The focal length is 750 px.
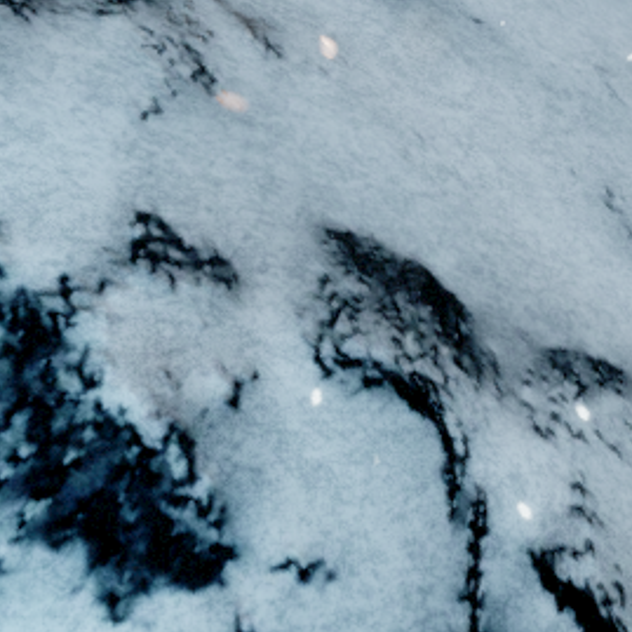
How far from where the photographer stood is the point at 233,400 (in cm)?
304

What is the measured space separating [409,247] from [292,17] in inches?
72.3

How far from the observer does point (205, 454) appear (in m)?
2.91

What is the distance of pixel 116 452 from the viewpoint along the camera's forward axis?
2750mm

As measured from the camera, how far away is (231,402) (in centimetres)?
303

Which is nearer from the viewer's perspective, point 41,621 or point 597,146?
point 41,621

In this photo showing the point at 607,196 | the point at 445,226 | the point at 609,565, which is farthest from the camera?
the point at 607,196

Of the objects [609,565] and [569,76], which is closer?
[609,565]

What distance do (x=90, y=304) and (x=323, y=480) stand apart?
1145mm

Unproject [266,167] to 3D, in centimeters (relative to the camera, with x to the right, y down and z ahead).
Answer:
(-26, -79, 384)

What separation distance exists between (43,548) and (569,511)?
2.34 meters

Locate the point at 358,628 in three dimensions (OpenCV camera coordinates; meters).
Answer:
(0.15, 1.11, 3.04)

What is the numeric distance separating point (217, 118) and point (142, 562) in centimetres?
214

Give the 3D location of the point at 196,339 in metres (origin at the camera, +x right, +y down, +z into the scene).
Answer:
(-0.48, 0.07, 3.06)

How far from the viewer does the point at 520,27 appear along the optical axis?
632 cm

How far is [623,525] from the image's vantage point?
12.8ft

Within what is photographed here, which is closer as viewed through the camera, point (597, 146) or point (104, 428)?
point (104, 428)

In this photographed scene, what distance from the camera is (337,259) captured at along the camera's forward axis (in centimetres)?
375

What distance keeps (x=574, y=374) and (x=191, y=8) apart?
3053mm

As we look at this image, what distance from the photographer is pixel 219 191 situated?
3.56 m

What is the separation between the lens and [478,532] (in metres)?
3.43

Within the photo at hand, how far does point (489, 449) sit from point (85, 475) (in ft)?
6.03

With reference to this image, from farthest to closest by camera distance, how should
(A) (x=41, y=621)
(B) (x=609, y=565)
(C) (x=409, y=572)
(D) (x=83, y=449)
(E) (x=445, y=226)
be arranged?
(E) (x=445, y=226)
(B) (x=609, y=565)
(C) (x=409, y=572)
(D) (x=83, y=449)
(A) (x=41, y=621)
